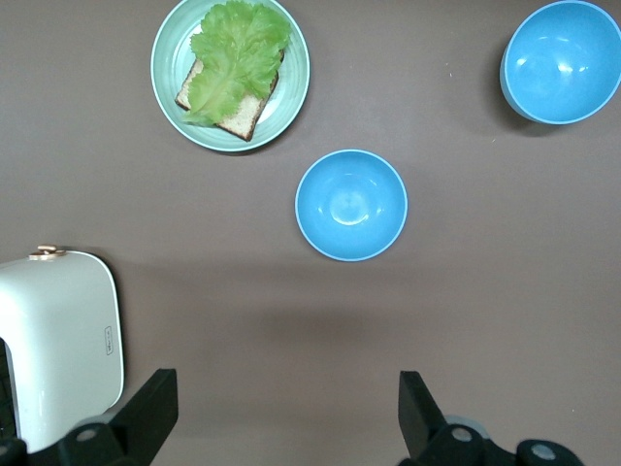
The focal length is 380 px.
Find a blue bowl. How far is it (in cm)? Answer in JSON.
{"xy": [350, 196], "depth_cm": 49.6}
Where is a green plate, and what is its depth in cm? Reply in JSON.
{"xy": [171, 55], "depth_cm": 47.7}
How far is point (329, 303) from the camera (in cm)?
52.5
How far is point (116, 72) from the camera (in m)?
0.495
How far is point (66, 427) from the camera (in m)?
0.421
